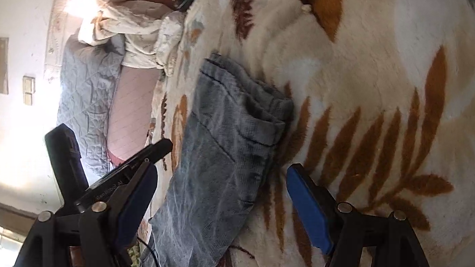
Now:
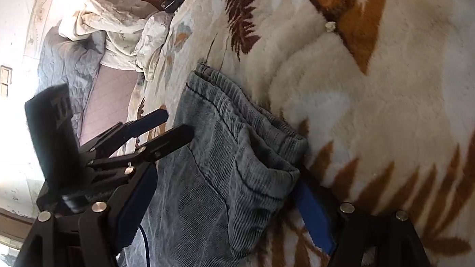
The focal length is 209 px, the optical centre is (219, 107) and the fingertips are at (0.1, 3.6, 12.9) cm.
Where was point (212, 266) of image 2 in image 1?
[224, 220]
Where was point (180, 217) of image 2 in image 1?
[200, 183]
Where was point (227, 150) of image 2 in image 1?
[234, 118]
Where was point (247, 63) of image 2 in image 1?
[246, 46]
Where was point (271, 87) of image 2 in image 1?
[263, 62]
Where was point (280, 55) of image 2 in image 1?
[267, 35]
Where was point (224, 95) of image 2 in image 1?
[230, 74]
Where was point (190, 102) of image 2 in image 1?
[202, 84]
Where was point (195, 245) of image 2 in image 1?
[213, 206]
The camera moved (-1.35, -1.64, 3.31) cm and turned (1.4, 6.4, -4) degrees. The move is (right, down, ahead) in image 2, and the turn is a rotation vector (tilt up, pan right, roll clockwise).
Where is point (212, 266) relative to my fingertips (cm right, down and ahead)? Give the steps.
Same point in image 1: (224, 220)
Lens distortion: too large to triangulate
Depth by eye ≈ 11.5 cm
Right of the camera ≈ -0.5 cm
Down from the camera ≈ 11.0 cm
Offset = (right, down, depth) - fingertips = (-0.5, 11.0, 11.5) - (0.1, 3.6, 12.9) = (-0.6, 7.4, -1.4) cm
Is that point where the fingertips would close? no
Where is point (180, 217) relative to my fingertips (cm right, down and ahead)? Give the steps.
Same point in image 1: (200, 183)
Lens distortion: too large to triangulate
Depth by eye ≈ 16.5 cm
Right of the camera ≈ -3.5 cm
Down from the camera ≈ 9.7 cm
Offset = (right, down, depth) - fingertips = (-3.5, 9.7, 16.5) - (0.1, 3.6, 12.9) = (-3.6, 6.1, 3.6) cm
Is that point where the fingertips would close? no
